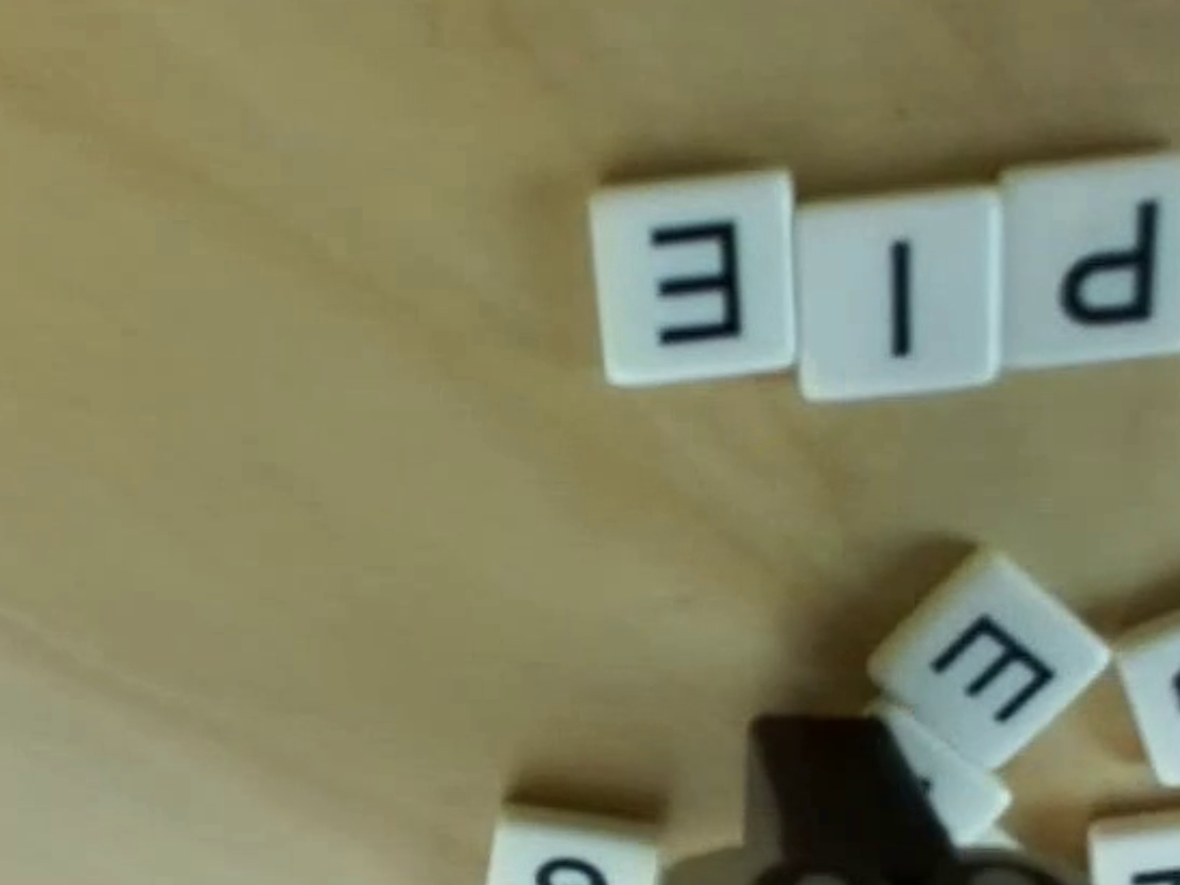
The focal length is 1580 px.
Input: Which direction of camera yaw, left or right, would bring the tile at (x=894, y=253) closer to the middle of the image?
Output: right
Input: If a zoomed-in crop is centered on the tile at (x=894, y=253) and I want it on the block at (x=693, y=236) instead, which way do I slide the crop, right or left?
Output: left
